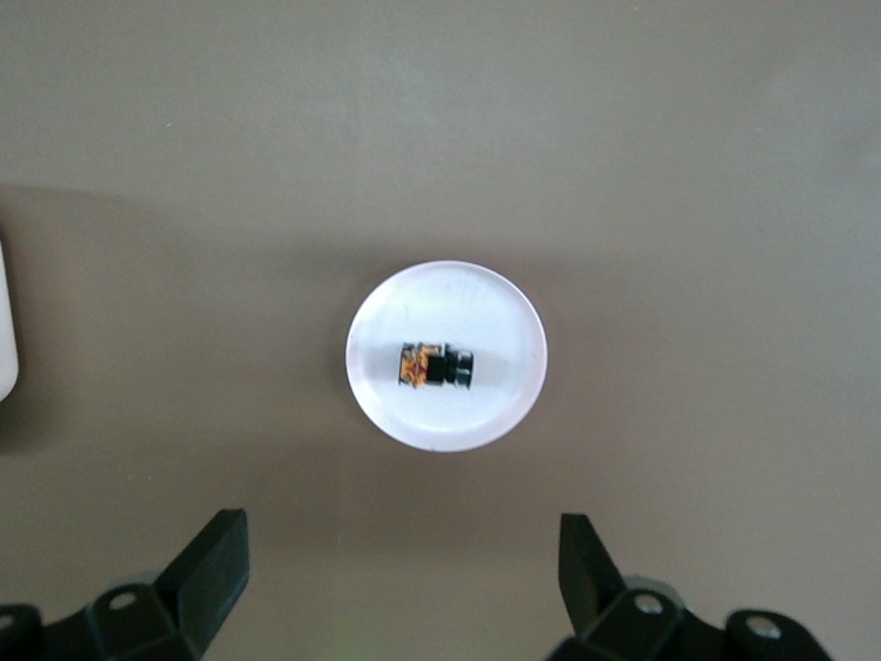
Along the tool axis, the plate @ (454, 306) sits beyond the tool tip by 338 mm.
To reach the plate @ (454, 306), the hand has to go right.
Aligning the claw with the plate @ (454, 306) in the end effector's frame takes 24 mm to the right and 45 mm up.
